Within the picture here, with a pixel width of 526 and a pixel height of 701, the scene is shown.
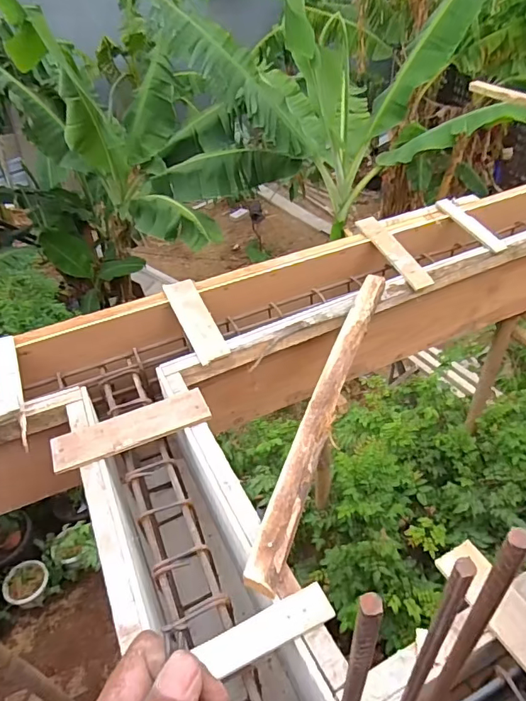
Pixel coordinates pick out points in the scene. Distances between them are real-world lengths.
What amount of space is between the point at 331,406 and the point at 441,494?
1.63 meters

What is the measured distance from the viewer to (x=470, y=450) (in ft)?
7.27

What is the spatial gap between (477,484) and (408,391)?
0.70 m

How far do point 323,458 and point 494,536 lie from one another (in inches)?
29.99

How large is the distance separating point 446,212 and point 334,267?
17.14 inches

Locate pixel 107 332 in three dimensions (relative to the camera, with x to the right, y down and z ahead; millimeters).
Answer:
(-428, -49, 1319)

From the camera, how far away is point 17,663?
1.78 metres

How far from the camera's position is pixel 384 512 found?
6.870 feet

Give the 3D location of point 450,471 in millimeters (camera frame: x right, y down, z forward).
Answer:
(917, 590, 2340)

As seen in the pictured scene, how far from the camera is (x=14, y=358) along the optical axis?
3.934 feet

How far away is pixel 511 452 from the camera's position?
214.1 cm

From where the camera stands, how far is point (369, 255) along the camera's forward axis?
61.52 inches

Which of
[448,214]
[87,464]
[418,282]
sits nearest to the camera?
[87,464]

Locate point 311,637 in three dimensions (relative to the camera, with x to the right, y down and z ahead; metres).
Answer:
(0.074, 0.436, 0.727)

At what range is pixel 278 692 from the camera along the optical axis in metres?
0.85

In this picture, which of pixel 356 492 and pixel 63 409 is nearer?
pixel 63 409

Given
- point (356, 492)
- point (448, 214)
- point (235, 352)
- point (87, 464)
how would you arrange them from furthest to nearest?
point (356, 492) → point (448, 214) → point (235, 352) → point (87, 464)

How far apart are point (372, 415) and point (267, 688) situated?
65.44 inches

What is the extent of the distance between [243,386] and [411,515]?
1.27 metres

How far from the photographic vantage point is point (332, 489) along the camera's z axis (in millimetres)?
2204

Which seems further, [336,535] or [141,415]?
[336,535]

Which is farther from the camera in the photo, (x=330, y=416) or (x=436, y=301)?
(x=436, y=301)

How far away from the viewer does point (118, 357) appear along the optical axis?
1338mm
